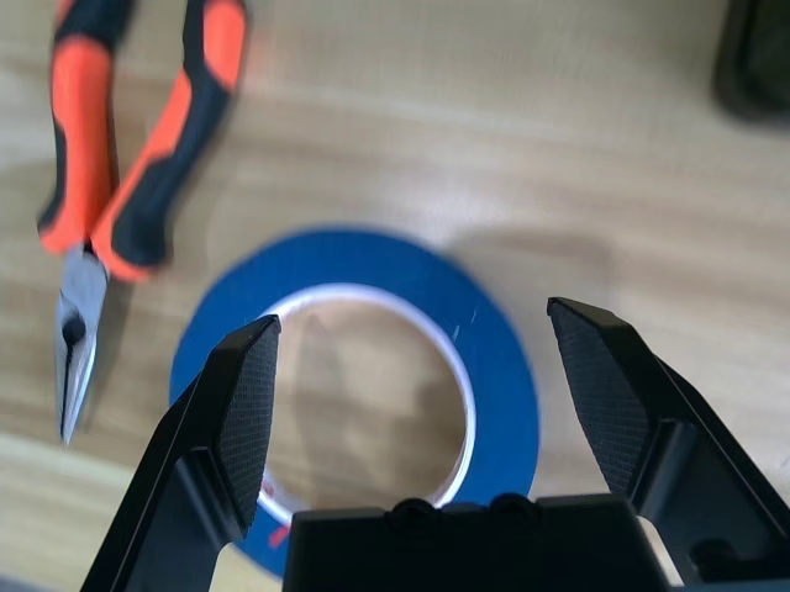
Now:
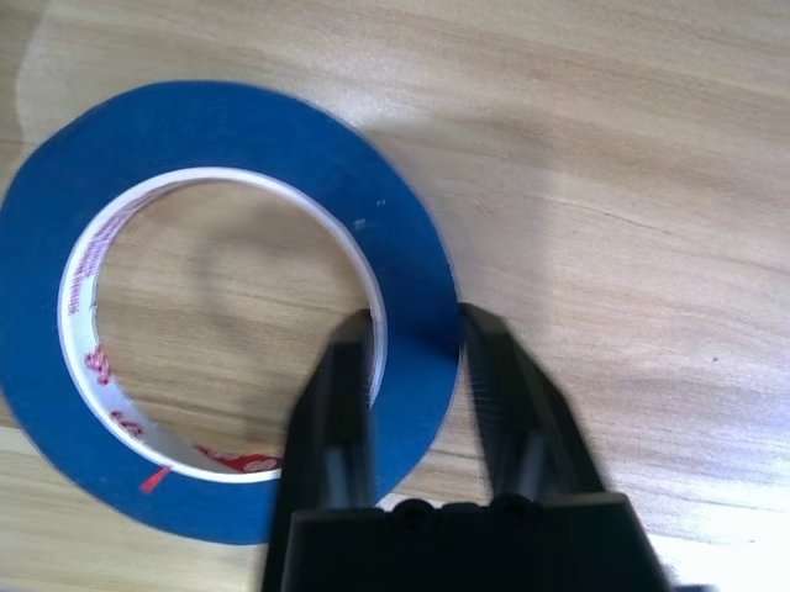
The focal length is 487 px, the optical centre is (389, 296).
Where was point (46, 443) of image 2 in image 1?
hidden
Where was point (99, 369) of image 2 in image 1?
hidden
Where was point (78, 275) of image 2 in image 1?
hidden
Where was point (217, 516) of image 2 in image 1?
hidden
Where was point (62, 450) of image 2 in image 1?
hidden
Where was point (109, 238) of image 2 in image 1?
hidden
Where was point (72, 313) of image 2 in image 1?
hidden
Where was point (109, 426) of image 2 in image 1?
hidden
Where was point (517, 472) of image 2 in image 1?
on the gripper
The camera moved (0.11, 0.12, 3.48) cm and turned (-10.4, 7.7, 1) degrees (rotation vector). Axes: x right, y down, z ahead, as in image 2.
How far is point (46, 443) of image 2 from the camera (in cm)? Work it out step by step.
In image 1: hidden, so can't triangulate
Depth ≈ 13.9 cm
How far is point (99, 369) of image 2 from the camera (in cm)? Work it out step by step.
In image 1: hidden, so can't triangulate
Depth ≈ 14.5 cm
